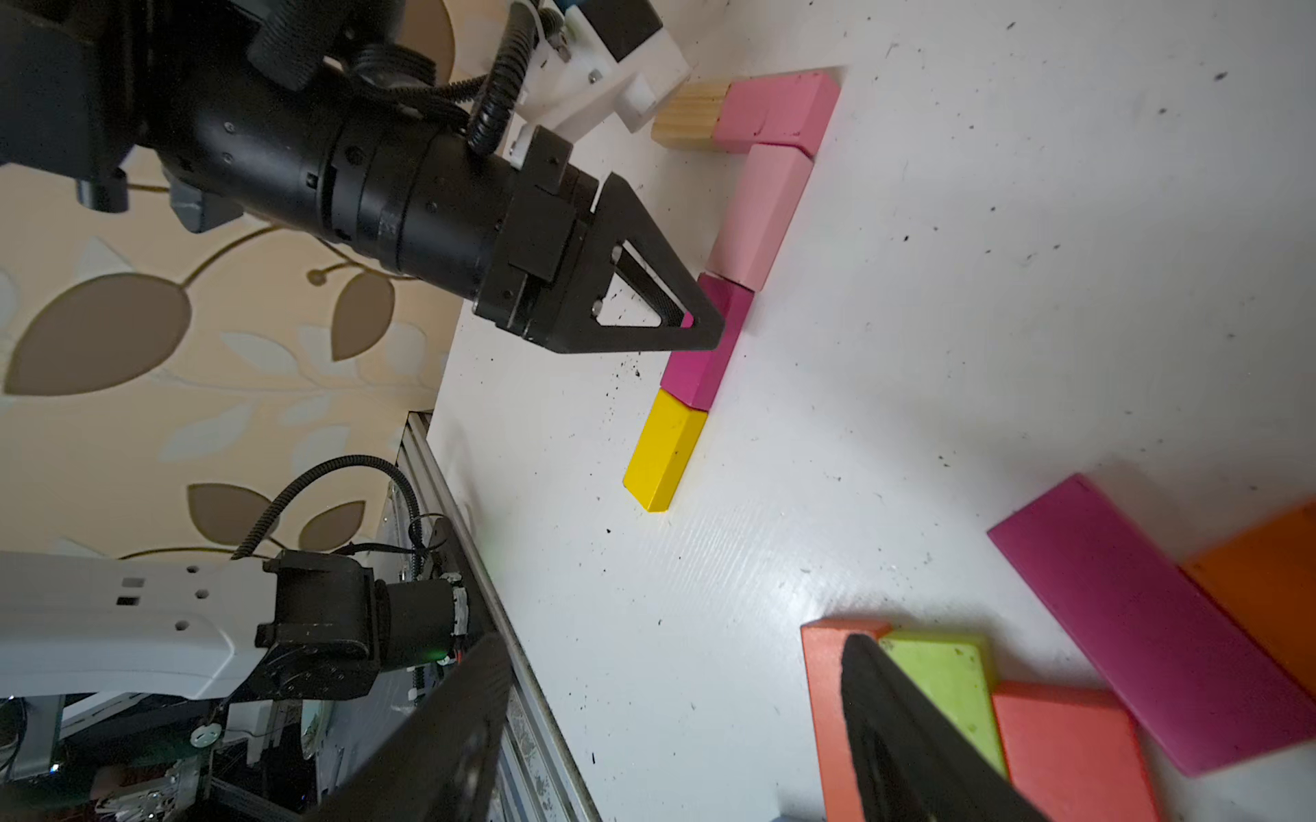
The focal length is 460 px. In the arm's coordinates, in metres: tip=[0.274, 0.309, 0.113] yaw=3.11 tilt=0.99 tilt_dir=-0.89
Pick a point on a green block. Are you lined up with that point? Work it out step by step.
Green block: pixel (948, 683)
Going straight down, the gripper lands at: (876, 602)
Error right in the image ≈ 0.025 m
Error up in the image ≈ -0.016 m
Image right, in the arm's axes = (cos(yaw), sin(yaw)) = (cos(3.11), sin(3.11)) = (-1.000, 0.032)
Image up, in the arm's axes = (-sin(yaw), cos(yaw)) = (-0.032, -1.000)
Move = error right · image right + error up · image up = 0.025 · (-1.000, 0.032) + (-0.016) · (-0.032, -1.000) = (-0.024, 0.017) m
New position = tip + move = (0.274, 0.309) + (-0.024, 0.017) = (0.250, 0.326) m
Length of the move = √((-0.024)² + 0.017²) = 0.029 m
Lined up (within 0.02 m)? 0.029 ≥ 0.02, so no
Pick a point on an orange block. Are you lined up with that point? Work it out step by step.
Orange block: pixel (820, 698)
Going straight down, the gripper lands at: (876, 602)
Error right in the image ≈ -0.017 m
Error up in the image ≈ -0.030 m
Image right, in the arm's axes = (cos(yaw), sin(yaw)) = (cos(3.11), sin(3.11)) = (-1.000, 0.032)
Image up, in the arm's axes = (-sin(yaw), cos(yaw)) = (-0.032, -1.000)
Move = error right · image right + error up · image up = -0.017 · (-1.000, 0.032) + (-0.030) · (-0.032, -1.000) = (0.018, 0.029) m
New position = tip + move = (0.274, 0.309) + (0.018, 0.029) = (0.292, 0.338) m
Length of the move = √(0.018² + 0.029²) = 0.034 m
Lined up (within 0.02 m)? 0.034 ≥ 0.02, so no
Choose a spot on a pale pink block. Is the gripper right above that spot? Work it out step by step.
Pale pink block: pixel (762, 213)
Going straight down, the gripper lands at: (876, 602)
Error right in the image ≈ -0.032 m
Error up in the image ≈ 0.156 m
Image right, in the arm's axes = (cos(yaw), sin(yaw)) = (cos(3.11), sin(3.11)) = (-1.000, 0.032)
Image up, in the arm's axes = (-sin(yaw), cos(yaw)) = (-0.032, -1.000)
Move = error right · image right + error up · image up = -0.032 · (-1.000, 0.032) + 0.156 · (-0.032, -1.000) = (0.027, -0.157) m
New position = tip + move = (0.274, 0.309) + (0.027, -0.157) = (0.301, 0.152) m
Length of the move = √(0.027² + (-0.157)²) = 0.159 m
Lined up (within 0.02 m)? 0.159 ≥ 0.02, so no
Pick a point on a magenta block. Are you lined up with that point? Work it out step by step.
Magenta block: pixel (704, 355)
Going straight down, the gripper lands at: (876, 602)
Error right in the image ≈ -0.069 m
Error up in the image ≈ 0.100 m
Image right, in the arm's axes = (cos(yaw), sin(yaw)) = (cos(3.11), sin(3.11)) = (-1.000, 0.032)
Image up, in the arm's axes = (-sin(yaw), cos(yaw)) = (-0.032, -1.000)
Move = error right · image right + error up · image up = -0.069 · (-1.000, 0.032) + 0.100 · (-0.032, -1.000) = (0.066, -0.102) m
New position = tip + move = (0.274, 0.309) + (0.066, -0.102) = (0.340, 0.207) m
Length of the move = √(0.066² + (-0.102)²) = 0.121 m
Lined up (within 0.02 m)? 0.121 ≥ 0.02, so no
